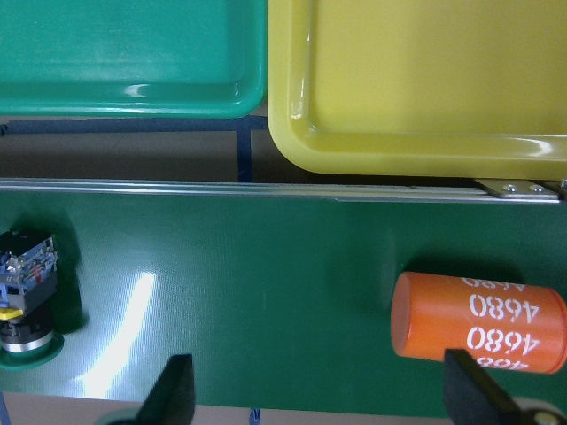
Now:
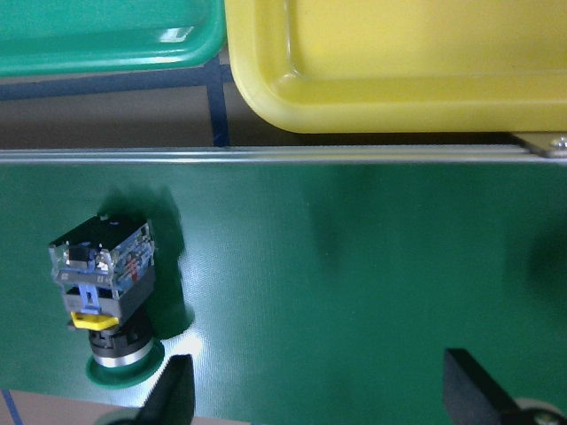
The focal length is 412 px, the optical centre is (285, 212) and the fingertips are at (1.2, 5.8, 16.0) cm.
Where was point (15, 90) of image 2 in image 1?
[58, 125]
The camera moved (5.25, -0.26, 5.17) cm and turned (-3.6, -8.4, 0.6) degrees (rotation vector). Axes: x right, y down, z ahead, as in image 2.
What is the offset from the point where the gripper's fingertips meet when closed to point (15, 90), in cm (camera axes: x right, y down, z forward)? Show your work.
Match in image 1: (58, 125)
Lens distortion: small
Corrected for the turn = (58, 125) rotated by (3.6, 8.4, -0.6) degrees = (128, 106)
Shift in x = 128 − 15 = 113 px
Pixels from centre = 128 − 285 = -157 px
Depth = (focal length × move right − pixels from centre × move ahead) ÷ shift = (412 × 5.25 − (-157) × 5.17) ÷ 113 = (2163 − (-811.69)) ÷ 113 = 2974.69 ÷ 113 = 26.3 cm
Right of the camera = (x − centre x) × depth ÷ focal length = (15 − 285) × 26.3 ÷ 412 = -17.2 cm
Down from the camera = (y − centre y) × depth ÷ focal length = (90 − 212) × 26.3 ÷ 412 = -7.8 cm
Offset = (right, down, depth) − fingertips = (-17.2, -7.8, 26.3) − (1.2, 5.8, 16.0) = (-18.4, -13.6, 10.3) cm
Is that point where the fingertips would close? no
